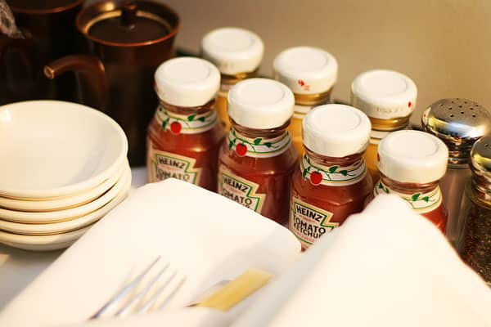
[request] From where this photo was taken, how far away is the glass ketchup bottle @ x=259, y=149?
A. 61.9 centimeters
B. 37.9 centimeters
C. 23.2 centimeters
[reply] A
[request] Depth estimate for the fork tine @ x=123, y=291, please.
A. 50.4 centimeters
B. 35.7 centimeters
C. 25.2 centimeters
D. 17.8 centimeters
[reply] A
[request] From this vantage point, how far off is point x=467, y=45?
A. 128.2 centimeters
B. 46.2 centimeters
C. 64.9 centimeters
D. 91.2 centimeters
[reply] C
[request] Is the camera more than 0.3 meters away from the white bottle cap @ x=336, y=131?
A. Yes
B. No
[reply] A
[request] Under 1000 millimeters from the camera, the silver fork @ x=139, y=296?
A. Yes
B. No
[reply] A
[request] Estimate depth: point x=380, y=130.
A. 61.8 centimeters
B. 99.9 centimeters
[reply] A
